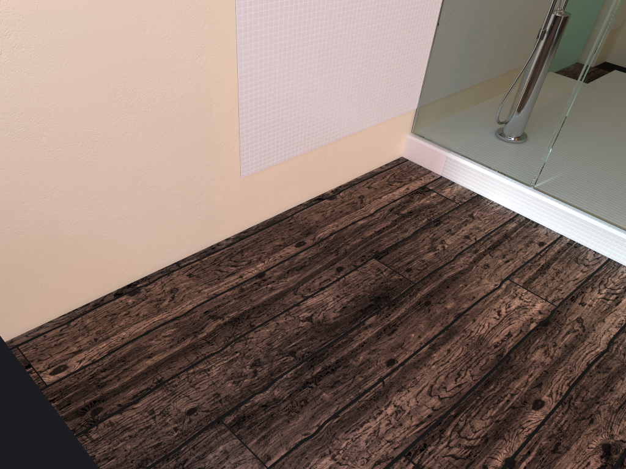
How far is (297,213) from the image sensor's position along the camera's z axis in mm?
2338

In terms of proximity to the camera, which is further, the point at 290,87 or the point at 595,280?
the point at 595,280

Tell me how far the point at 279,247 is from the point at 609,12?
143 cm

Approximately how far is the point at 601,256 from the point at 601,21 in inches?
35.8

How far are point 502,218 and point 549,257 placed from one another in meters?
0.29

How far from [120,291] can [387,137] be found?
1.42 m

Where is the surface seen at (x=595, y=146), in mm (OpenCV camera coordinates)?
(1087, -424, 2087)

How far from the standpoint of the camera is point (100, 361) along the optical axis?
5.49 ft

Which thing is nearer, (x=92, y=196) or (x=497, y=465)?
(x=497, y=465)

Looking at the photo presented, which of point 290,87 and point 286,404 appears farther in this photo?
point 290,87

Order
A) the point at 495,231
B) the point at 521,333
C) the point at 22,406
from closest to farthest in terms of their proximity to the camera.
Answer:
the point at 22,406 → the point at 521,333 → the point at 495,231

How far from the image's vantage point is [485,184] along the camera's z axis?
250 cm

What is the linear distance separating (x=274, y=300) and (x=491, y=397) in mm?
784

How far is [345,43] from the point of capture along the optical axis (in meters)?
2.01

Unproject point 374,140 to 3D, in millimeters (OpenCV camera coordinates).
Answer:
(286, -540, 2519)

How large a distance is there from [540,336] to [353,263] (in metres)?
0.71

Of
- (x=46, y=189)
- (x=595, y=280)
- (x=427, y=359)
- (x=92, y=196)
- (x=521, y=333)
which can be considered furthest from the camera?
(x=595, y=280)

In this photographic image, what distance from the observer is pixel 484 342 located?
184cm

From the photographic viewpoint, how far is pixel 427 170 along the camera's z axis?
2.70m

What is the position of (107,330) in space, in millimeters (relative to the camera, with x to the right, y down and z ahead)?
(-670, 242, 1770)

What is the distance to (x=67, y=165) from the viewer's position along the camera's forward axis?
150cm

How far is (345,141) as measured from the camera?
7.76 feet

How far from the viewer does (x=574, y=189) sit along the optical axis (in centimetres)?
223
